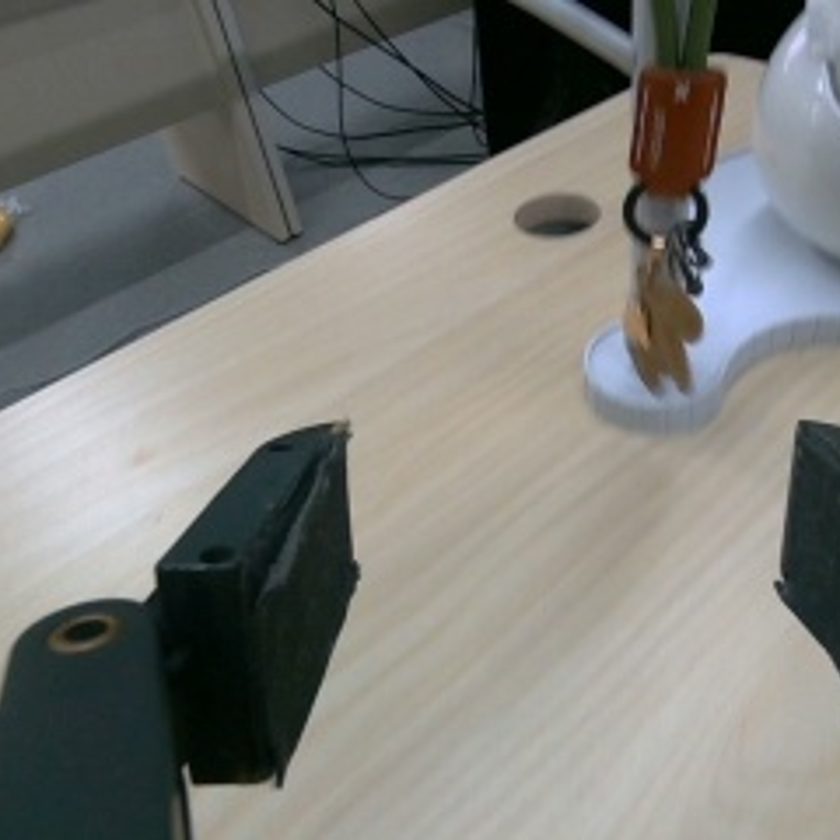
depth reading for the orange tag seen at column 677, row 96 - 22.0 cm
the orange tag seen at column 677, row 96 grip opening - 2.4 cm
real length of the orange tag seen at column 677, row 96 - 3.7 cm
